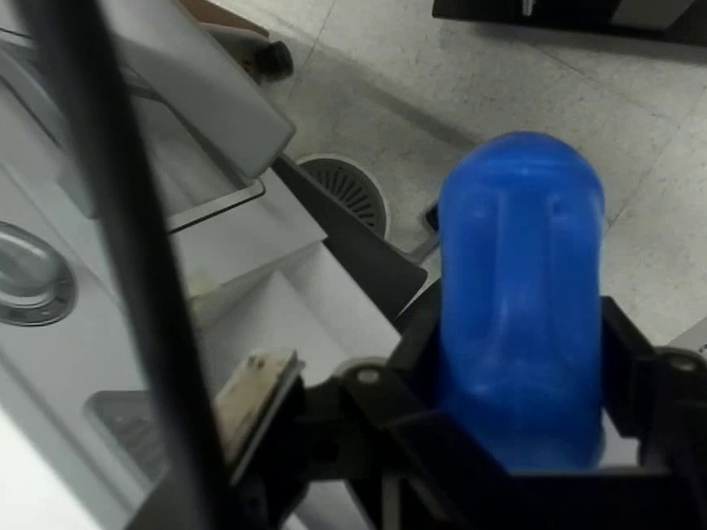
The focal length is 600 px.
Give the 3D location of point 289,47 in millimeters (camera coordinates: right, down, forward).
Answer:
(-114, -392, 1102)

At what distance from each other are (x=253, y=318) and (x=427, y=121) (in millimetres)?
674

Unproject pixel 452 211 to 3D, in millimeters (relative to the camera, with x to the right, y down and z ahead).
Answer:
(26, -14, 153)

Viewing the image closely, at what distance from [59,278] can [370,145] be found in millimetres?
862

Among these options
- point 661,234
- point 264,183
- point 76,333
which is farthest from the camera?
point 661,234

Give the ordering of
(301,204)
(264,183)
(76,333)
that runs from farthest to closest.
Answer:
(301,204) → (264,183) → (76,333)

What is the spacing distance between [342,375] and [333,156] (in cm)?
101.3

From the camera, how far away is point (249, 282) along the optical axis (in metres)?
0.456

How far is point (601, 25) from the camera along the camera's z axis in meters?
0.857

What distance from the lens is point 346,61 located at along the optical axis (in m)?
1.077

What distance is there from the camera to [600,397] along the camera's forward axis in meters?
0.135

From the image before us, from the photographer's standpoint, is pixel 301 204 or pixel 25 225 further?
pixel 301 204

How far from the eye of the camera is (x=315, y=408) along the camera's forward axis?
112mm

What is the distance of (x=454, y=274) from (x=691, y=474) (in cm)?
7.5

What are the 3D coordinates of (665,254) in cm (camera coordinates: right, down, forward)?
(53.7, -1.8, 98.6)

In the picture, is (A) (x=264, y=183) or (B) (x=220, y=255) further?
(A) (x=264, y=183)

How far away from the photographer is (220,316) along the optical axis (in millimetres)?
472

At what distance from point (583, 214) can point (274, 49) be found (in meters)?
1.011

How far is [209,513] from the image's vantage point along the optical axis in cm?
7.3

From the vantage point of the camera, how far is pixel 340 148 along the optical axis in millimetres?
1113

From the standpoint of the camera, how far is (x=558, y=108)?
0.993 metres

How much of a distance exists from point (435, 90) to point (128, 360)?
0.877 metres
